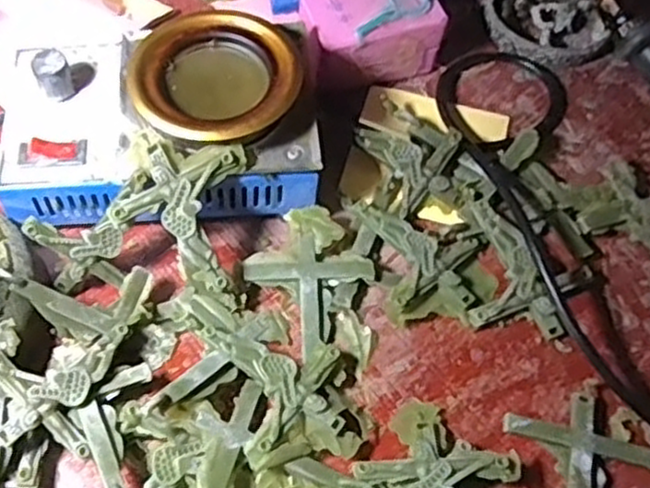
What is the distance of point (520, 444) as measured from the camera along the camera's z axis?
316 mm

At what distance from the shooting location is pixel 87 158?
0.326 m

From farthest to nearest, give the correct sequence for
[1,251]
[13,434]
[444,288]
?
1. [444,288]
2. [1,251]
3. [13,434]

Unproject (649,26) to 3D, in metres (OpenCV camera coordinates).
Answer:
(0.157, -0.107, 0.396)

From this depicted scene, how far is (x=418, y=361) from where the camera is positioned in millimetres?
333

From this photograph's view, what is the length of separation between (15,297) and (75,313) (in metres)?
0.027

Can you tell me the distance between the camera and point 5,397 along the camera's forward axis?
282 millimetres

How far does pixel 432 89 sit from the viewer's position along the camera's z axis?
1.378ft

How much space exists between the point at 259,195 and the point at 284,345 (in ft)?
0.237

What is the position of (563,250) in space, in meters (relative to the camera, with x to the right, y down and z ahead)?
(0.111, 0.004, 0.368)

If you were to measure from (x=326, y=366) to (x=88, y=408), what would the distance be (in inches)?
4.05

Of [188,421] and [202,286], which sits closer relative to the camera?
[188,421]

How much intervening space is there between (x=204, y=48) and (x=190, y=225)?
9.3 centimetres

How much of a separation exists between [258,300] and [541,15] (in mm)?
247

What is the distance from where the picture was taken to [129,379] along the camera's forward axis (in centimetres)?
30.0

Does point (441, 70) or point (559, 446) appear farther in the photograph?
point (441, 70)

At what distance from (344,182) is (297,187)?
0.045 metres

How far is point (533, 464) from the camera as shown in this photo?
31.2 cm

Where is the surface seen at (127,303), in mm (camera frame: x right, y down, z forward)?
(-89, 27, 319)

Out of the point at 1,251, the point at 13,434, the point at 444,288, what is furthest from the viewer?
the point at 444,288

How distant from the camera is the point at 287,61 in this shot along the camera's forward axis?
0.339 metres

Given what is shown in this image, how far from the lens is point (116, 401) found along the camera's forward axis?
299mm

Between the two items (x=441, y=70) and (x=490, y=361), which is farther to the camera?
(x=441, y=70)
